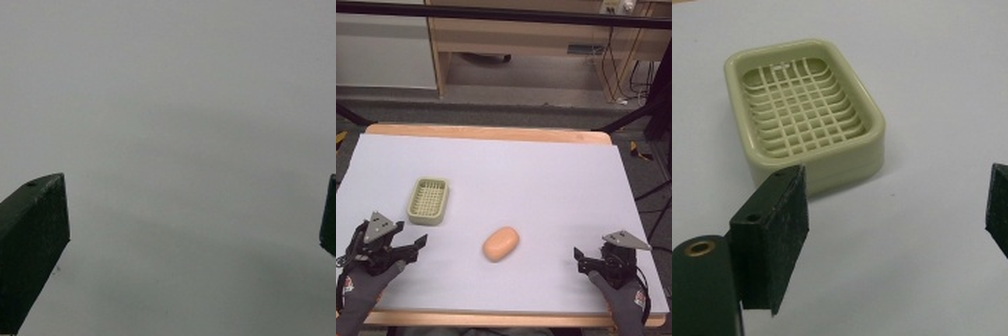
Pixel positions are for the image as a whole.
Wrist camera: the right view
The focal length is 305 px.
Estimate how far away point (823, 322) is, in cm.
14.4
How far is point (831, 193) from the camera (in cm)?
18.9
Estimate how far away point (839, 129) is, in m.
0.201
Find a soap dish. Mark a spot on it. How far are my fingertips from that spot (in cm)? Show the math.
Where the fingertips would meet: at (892, 188), depth ≈ 11.4 cm
Soap dish: at (804, 117), depth ≈ 20.7 cm
Forward = object depth − fingertip depth = 20.7 − 11.4 = 9.3 cm
Right of the fingertips ≈ -5.2 cm
Down from the fingertips ≈ -4.2 cm
Total distance = √(forward² + right² + down²) = √(9.3² + (-5.2)² + (-4.2)²) = 11.5 cm
